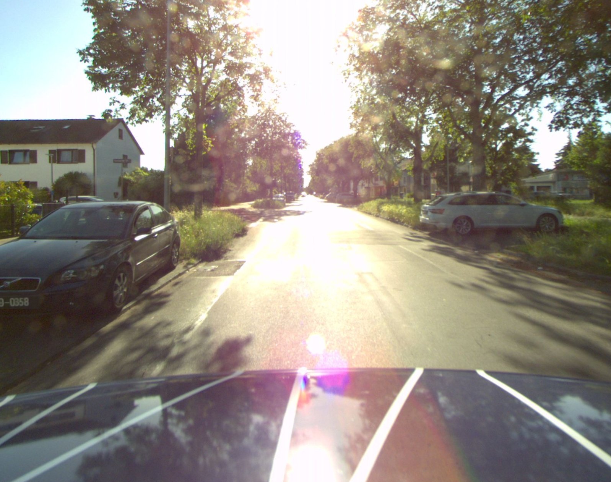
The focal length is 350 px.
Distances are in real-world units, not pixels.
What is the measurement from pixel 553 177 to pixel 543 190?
93.9 inches

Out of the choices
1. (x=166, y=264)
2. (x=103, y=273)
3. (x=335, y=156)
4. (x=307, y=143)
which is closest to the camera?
(x=103, y=273)

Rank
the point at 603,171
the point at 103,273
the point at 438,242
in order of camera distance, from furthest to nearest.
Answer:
the point at 603,171 → the point at 438,242 → the point at 103,273

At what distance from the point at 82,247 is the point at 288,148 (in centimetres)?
3955

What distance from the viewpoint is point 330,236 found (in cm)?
1307

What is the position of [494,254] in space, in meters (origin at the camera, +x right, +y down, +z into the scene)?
(5.06, 0.33, 9.52)

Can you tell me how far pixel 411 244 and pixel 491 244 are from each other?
249 centimetres

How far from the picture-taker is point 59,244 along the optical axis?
565 centimetres

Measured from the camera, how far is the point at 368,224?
719 inches

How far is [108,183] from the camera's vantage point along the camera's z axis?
3182 cm

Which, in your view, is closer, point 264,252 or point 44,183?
point 264,252

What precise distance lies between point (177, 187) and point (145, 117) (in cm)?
1857

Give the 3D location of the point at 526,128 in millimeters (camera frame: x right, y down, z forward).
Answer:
(17602, -8989, 26983)

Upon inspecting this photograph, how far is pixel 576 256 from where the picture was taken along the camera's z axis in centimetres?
764

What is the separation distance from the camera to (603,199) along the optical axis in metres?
20.1

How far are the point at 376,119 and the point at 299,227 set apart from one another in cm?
1304

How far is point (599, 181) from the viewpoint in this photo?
20.8 metres

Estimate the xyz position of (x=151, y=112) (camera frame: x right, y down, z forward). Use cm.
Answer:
(-520, -430, 1115)

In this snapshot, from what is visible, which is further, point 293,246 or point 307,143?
point 307,143

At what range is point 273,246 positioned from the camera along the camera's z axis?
11106 mm

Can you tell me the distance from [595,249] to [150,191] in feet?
89.2

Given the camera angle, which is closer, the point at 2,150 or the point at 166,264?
the point at 166,264

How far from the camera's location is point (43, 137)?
29867 mm
